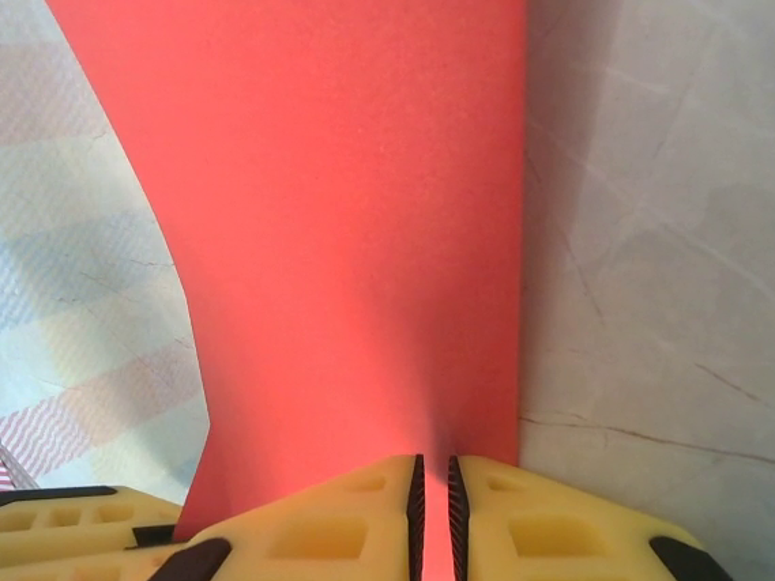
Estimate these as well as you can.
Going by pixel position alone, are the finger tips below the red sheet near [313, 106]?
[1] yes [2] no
1
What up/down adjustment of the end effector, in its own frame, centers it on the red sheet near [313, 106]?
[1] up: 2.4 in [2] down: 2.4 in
1
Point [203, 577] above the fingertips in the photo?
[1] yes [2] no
2
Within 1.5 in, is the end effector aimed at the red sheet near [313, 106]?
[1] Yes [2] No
2
